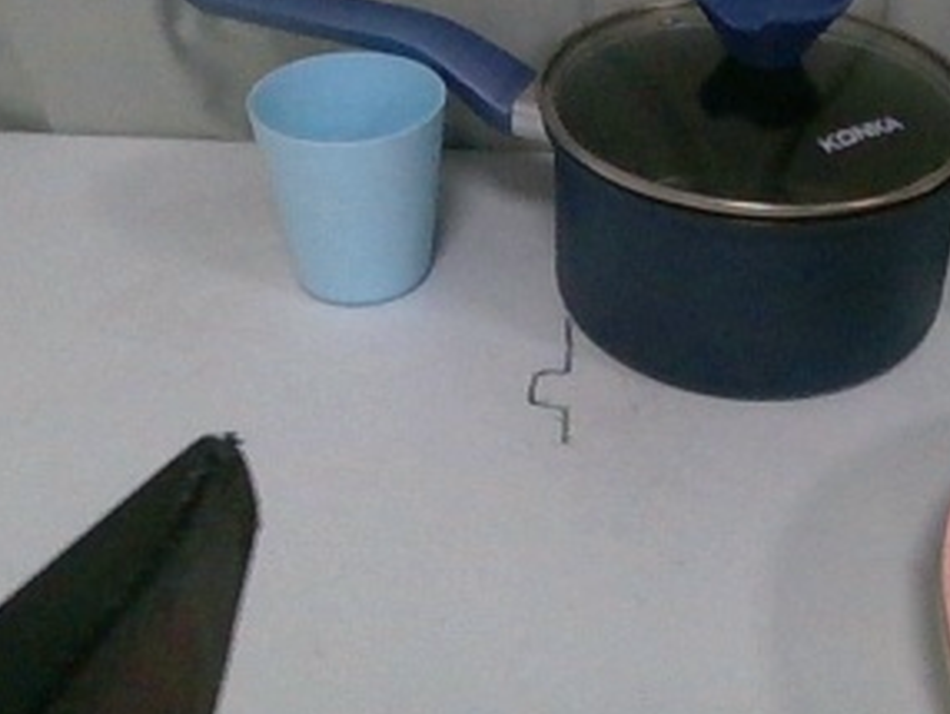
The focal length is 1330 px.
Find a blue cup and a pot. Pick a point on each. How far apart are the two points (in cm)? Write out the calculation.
Blue cup: pixel (350, 107), depth ≈ 54.9 cm
Pot: pixel (755, 290), depth ≈ 46.4 cm
Offset in the image plane ≈ 17.2 cm
Depth offset = 54.9 - 46.4 = 8.5 cm
Straight-line distance = sqrt(offset in the image plane^2 + depth offset^2) = sqrt(17.2^2 + 8.5^2) = 19.2 cm
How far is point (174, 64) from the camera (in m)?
0.61
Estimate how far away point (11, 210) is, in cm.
59.3
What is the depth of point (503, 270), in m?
0.56
